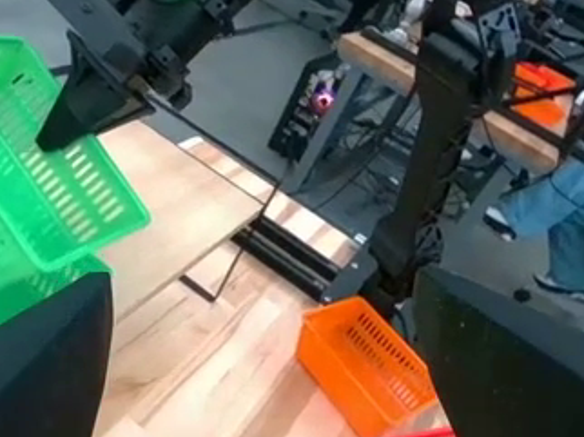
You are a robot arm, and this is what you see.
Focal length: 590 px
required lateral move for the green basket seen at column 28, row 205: Left
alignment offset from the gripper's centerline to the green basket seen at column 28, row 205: Left 133 mm / down 87 mm
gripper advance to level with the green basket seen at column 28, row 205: 273 mm
